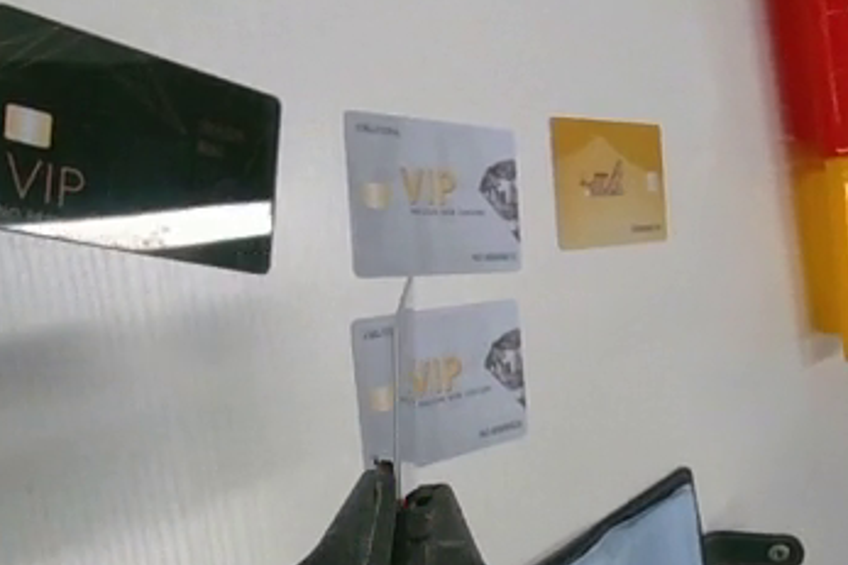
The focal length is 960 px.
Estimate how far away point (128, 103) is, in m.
0.252
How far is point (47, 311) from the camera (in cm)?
23.8
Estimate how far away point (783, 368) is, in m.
0.553
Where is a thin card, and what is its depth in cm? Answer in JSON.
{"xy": [406, 375], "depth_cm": 32.9}
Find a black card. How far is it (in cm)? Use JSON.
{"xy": [128, 174], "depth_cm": 25.2}
